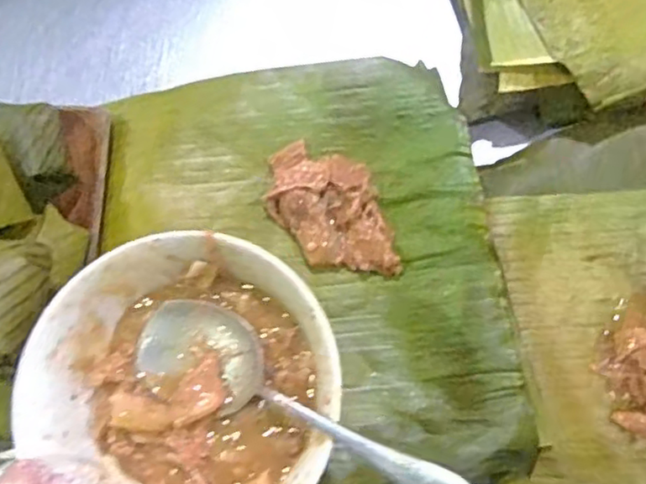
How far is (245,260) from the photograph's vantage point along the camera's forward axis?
1.127ft

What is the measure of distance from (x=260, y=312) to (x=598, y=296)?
27.1 cm

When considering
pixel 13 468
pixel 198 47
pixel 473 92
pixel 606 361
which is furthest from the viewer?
pixel 198 47

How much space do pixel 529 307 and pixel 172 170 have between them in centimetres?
30.4

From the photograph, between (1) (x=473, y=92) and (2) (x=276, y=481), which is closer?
(2) (x=276, y=481)

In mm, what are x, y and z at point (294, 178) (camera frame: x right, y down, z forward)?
(-21, -51, 496)

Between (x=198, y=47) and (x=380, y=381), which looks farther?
(x=198, y=47)

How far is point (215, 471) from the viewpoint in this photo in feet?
1.146

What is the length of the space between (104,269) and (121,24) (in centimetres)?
31.0

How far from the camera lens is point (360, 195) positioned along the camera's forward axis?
482 millimetres

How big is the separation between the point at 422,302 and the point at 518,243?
88 millimetres

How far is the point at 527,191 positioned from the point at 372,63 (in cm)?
16.4

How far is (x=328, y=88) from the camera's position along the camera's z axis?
0.511 metres

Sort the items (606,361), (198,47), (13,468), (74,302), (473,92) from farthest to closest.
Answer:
(198,47)
(473,92)
(606,361)
(74,302)
(13,468)

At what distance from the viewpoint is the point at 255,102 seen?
0.515 metres

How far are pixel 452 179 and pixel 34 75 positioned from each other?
0.376 m

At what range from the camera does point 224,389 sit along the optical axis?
0.357m

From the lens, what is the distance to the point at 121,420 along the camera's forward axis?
354 millimetres

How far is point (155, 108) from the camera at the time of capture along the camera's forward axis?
521 mm

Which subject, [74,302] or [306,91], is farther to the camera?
[306,91]

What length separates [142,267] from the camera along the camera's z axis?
14.35 inches

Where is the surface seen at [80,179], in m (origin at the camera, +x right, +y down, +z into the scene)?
(-0.197, -0.051, 0.525)

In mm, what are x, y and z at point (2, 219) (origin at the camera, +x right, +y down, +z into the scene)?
(-221, -16, 450)
